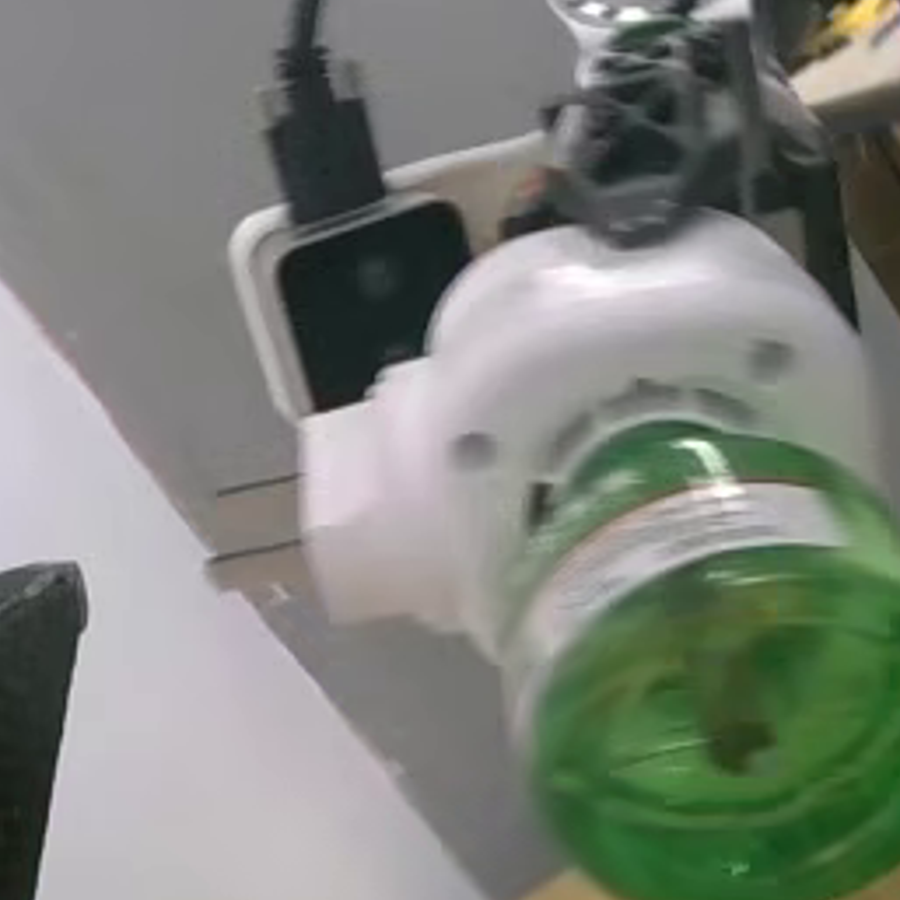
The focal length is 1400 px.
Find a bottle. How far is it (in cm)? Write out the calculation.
Position in the image: (758, 796)
Edge pixels: (585, 457), (857, 886)
Apparent size = sqrt((857 - 585)^2 + (886 - 457)^2) = 508 px
True size: about 5.5 cm
Depth = focal length * true size / apparent size = 1400 * 5.5 / 508 = 15.2 cm
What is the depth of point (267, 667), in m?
0.734
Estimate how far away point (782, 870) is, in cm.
14.5
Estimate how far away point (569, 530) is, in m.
0.153
